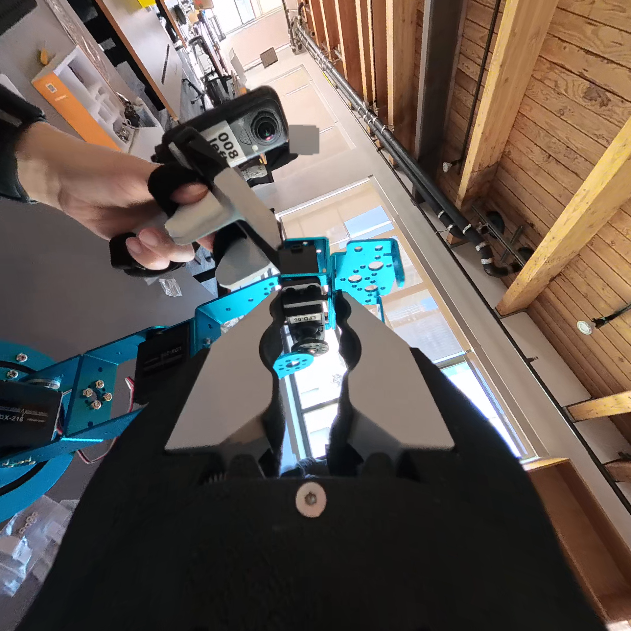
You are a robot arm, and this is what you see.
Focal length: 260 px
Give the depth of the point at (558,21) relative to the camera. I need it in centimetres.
183.2 centimetres
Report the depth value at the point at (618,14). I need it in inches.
60.4 inches
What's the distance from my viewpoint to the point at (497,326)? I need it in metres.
3.198 metres
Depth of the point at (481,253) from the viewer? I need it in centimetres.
286.6 centimetres
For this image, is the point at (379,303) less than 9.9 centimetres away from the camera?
no
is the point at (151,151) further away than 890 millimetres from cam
yes
